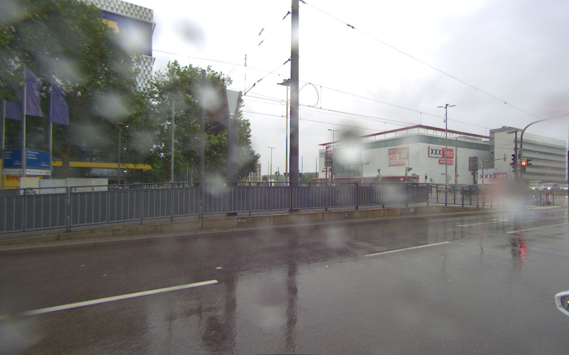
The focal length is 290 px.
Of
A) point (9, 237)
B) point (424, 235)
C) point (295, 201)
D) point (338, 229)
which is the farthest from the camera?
point (424, 235)

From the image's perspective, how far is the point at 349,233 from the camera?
10.5m

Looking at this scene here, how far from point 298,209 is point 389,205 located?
4410 millimetres

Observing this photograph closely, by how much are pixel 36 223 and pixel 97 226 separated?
1.08 metres

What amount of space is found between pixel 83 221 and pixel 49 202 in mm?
733

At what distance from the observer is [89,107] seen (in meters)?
30.9

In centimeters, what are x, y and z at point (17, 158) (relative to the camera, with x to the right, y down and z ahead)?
(-2269, -171, 2455)

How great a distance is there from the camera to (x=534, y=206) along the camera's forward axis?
17.8m

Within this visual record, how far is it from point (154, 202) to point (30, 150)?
26.0 m

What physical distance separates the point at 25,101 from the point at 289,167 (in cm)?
2709

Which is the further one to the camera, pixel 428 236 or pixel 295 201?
pixel 428 236

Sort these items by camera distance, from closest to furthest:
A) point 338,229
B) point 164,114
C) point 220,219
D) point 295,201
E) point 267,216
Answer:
point 220,219 < point 267,216 < point 295,201 < point 338,229 < point 164,114

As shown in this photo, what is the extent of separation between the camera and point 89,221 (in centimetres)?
648

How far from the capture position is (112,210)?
21.9 ft

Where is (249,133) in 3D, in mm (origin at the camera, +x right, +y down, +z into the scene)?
(-5156, -6090, 40146)

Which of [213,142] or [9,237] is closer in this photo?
[9,237]

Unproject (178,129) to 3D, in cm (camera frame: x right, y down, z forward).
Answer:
(-1328, -595, 3587)

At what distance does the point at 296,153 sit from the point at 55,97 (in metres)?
29.4

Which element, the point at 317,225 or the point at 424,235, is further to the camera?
the point at 424,235

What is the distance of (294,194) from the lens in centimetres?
933

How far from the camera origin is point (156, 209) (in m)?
7.25

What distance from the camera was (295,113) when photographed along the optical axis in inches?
387

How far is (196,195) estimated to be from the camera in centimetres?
774
